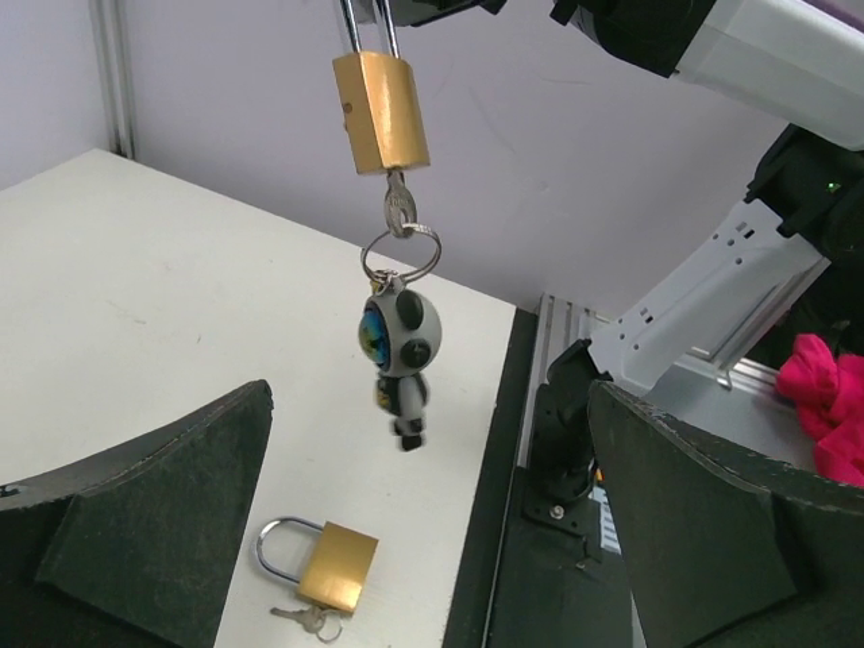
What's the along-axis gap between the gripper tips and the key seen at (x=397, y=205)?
Approx. 2.9 cm.
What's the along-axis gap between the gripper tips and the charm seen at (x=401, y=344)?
Approx. 1.1 cm.
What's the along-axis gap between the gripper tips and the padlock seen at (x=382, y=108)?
Approx. 3.7 cm.
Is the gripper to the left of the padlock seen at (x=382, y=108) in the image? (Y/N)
N
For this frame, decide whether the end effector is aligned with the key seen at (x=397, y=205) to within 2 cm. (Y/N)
N
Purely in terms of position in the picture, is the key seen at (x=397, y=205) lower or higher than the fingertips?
Higher.
